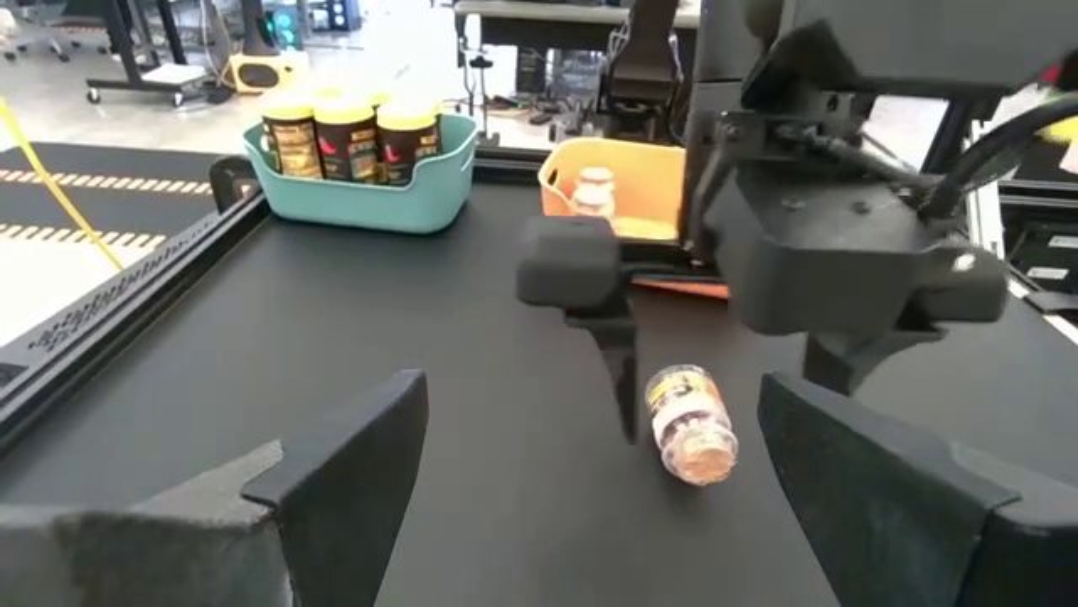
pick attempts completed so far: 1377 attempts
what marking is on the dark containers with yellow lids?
at least one has a red chili-pepper-like shape on its dark label.

What does the jar seen at x=691, y=427 measure across? I need it in centimeters.
approximately 3.9 cm

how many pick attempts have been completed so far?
1377 attempts have been completed so far.

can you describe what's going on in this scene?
a robot gripper is reaching over a dark tabletop toward a small clear bottle lying on its side. behind it are a teal bin full of yellow-lidded containers and an orange bin with another clear bottle in it. the background looks like a workshop or lab with a chair and some equipment.

